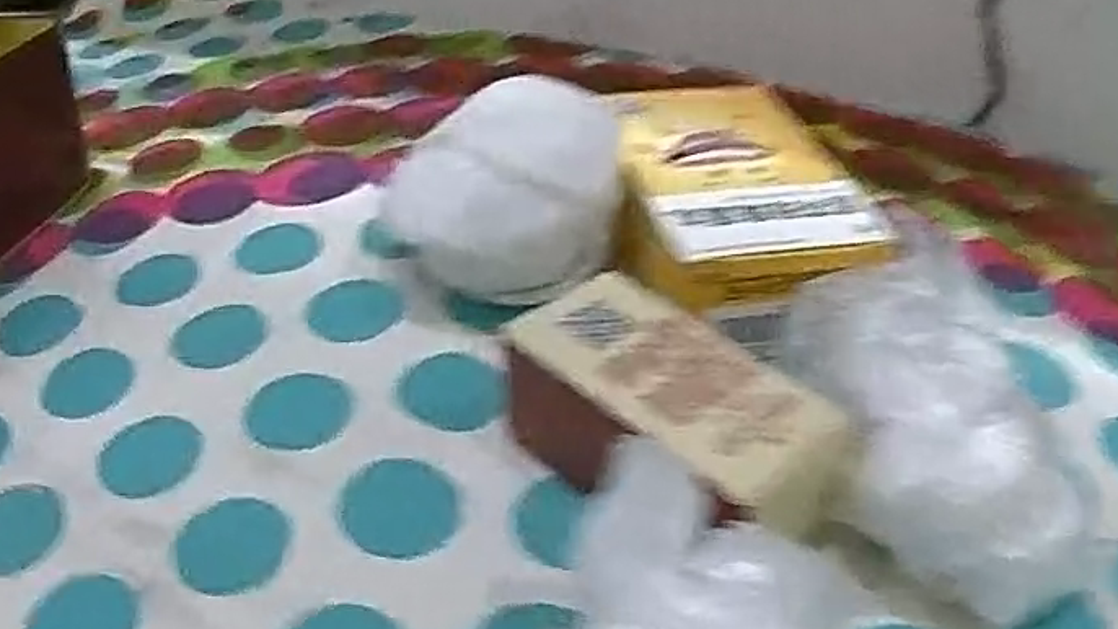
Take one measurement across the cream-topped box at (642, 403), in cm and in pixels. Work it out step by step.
True size ≈ 6.8 cm
Endpoints: (505, 329), (830, 506)
Apparent size = √((830 − 505)² + (506 − 329)²) = 370 px
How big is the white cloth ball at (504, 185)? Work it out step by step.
True size ≈ 5.3 cm
Endpoints: (477, 303), (531, 75)
Apparent size = √((531 − 477)² + (303 − 75)²) = 234 px
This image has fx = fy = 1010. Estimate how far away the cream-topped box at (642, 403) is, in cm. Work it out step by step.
Depth = focal length × true size / apparent size = 1010 × 6.8 / 370 = 18.6 cm
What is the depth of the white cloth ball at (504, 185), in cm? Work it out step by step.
Depth = focal length × true size / apparent size = 1010 × 5.3 / 234 = 22.9 cm
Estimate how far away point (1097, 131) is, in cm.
32.5
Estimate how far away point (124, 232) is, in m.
0.25
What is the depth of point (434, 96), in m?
0.32
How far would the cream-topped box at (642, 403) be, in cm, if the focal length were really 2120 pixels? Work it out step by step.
Depth = focal length × true size / apparent size = 2120 × 6.8 / 370 = 39.0 cm
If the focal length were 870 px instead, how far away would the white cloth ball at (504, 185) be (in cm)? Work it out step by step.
Depth = focal length × true size / apparent size = 870 × 5.3 / 234 = 19.7 cm
